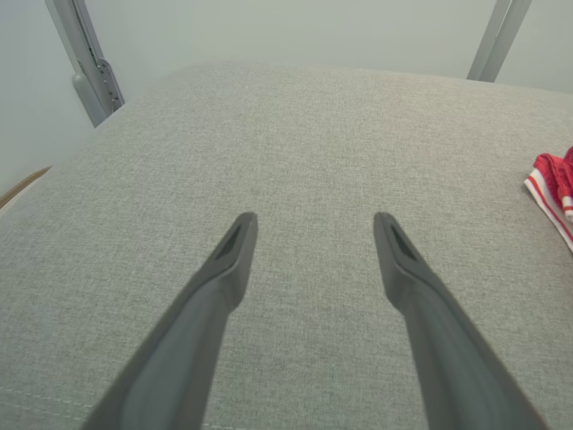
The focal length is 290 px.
depth of the point at (188, 257)
(Unit: millimetres) Answer in a sentence. -> Looking through the camera, the point at (188, 257) is about 200 mm away.
delta depth the point at (120, 235) vs the point at (522, 323)? (Unit: millimetres) Answer in a sentence. -> The extra depth of the point at (120, 235) over the point at (522, 323) is 46 mm.
How much is the distance from the point at (188, 257) to the point at (82, 57)? (Unit: millimetres) Reply in plain English. -> Straight-line distance, the point at (188, 257) to the point at (82, 57): 782 mm.
For this image, determine the depth of the point at (94, 297). (Unit: millimetres) Answer in a sentence. -> From the lens, the point at (94, 297) is about 186 mm away.
The point at (82, 57) is how far from the camera? (Unit: millimetres) Answer in a sentence. -> The distance between the lens and the point at (82, 57) is 704 mm.
Depth check: is the point at (535, 393) in front of the point at (179, 203) from the camera's point of view? -> yes
Calculate the distance from the point at (120, 235) to the point at (179, 203). (Unit: millimetres) Answer in a sentence. -> The 3D distance between the point at (120, 235) and the point at (179, 203) comes to 46 mm.
